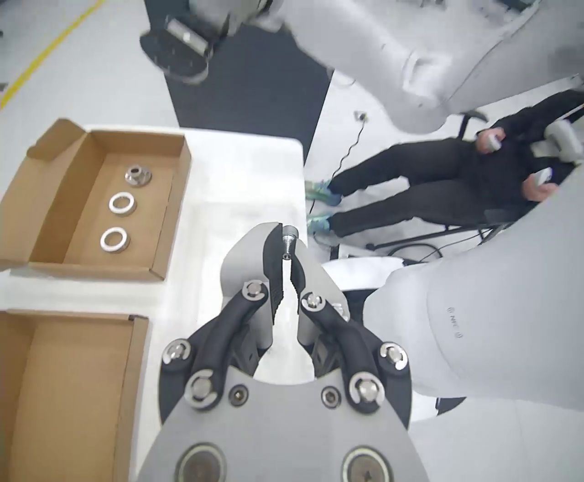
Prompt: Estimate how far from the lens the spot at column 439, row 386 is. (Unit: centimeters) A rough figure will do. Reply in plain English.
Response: The spot at column 439, row 386 lies at roughly 31 centimeters from the camera.

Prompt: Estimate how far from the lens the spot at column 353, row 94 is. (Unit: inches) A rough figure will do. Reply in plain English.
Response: From the viewpoint of this photo, the spot at column 353, row 94 is 78 inches away.

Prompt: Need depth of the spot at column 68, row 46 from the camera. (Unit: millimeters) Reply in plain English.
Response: The estimated depth of the spot at column 68, row 46 from the camera is 1806 millimeters.

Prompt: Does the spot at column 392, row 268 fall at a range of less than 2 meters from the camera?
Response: yes

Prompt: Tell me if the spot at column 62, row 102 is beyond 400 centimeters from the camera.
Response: no

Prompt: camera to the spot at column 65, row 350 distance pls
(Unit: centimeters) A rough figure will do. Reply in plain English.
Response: The camera is separated from the spot at column 65, row 350 by 35 centimeters.

